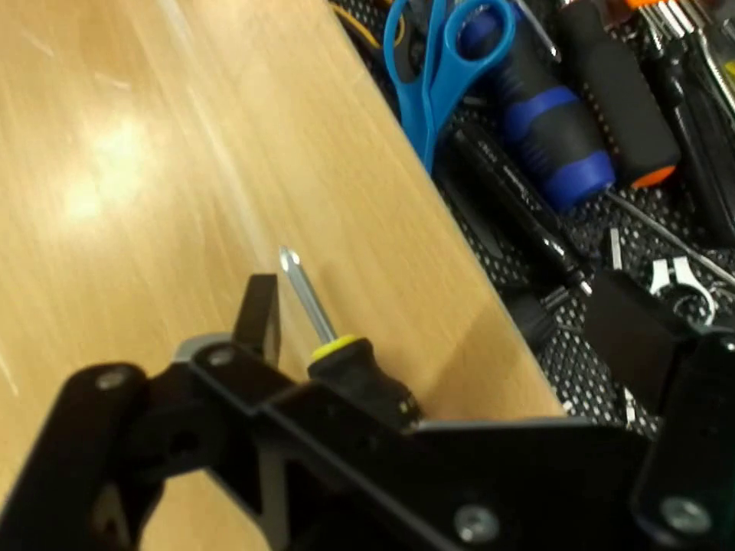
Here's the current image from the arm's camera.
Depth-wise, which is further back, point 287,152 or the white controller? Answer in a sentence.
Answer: I don't see the white controller anywhere in the frame.
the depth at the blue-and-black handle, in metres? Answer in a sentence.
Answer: Relative to the camera, the blue-and-black handle sits at a depth of 0.292 m.
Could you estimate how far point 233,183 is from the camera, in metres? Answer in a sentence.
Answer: The camera's distance to point 233,183 comes out to 0.225 m.
